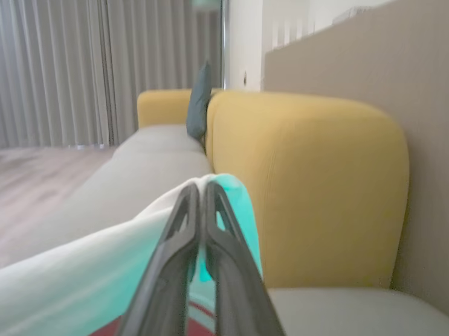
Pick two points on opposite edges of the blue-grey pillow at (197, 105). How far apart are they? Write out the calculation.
Real span ≈ 48.2 cm
Edges: (194, 137), (203, 64)
Apparent span = √((203 − 194)² + (137 − 64)²) = 74 px
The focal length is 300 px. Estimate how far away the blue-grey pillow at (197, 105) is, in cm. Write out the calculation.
Distance = focal length × real span / apparent span = 300 × 48.2 / 74 = 195.4 cm
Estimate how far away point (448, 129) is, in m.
0.513
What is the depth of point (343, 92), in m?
0.873
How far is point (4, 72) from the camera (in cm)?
360.5
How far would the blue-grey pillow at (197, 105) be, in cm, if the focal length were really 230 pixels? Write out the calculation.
Distance = focal length × real span / apparent span = 230 × 48.2 / 74 = 149.8 cm
